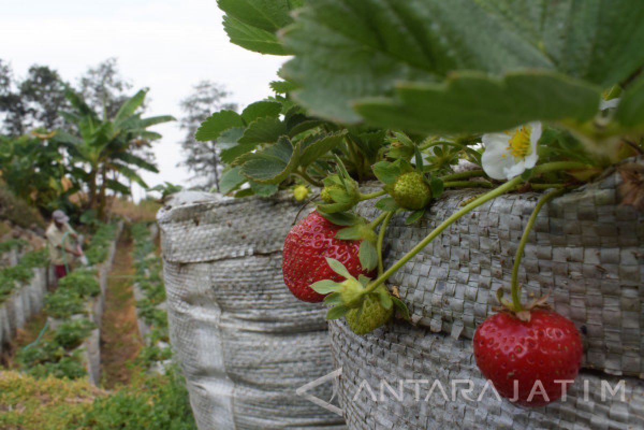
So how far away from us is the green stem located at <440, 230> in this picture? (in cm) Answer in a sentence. The depth of the green stem located at <440, 230> is 20.8 centimetres.
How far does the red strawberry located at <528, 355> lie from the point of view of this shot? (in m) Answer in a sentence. The estimated depth of the red strawberry located at <528, 355> from the camera is 0.184 metres.
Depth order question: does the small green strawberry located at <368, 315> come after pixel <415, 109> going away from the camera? yes
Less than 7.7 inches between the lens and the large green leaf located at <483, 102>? yes
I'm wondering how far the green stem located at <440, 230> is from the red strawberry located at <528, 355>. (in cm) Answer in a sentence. The direct distance between the red strawberry located at <528, 355> and the green stem located at <440, 230> works out to 4.5 centimetres.
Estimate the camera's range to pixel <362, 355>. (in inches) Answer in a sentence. In camera coordinates, pixel <362, 355> has a depth of 10.5 inches.
